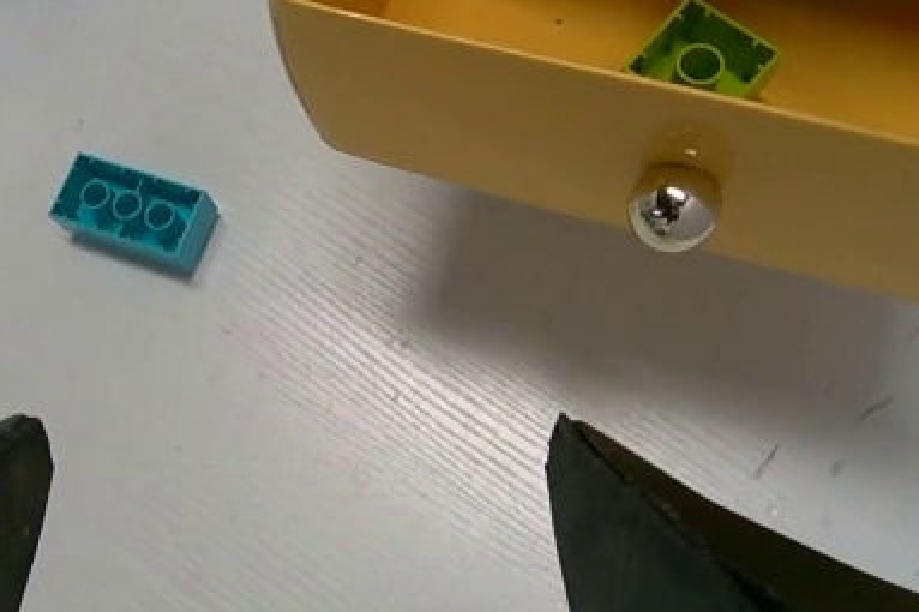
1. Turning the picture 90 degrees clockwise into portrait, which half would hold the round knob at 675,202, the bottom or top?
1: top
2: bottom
2
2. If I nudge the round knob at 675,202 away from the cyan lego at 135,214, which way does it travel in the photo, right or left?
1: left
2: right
2
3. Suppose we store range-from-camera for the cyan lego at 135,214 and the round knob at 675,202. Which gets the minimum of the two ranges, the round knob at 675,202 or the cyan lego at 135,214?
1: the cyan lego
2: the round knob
2
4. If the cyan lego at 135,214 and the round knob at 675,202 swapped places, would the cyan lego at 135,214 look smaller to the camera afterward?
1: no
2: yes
1
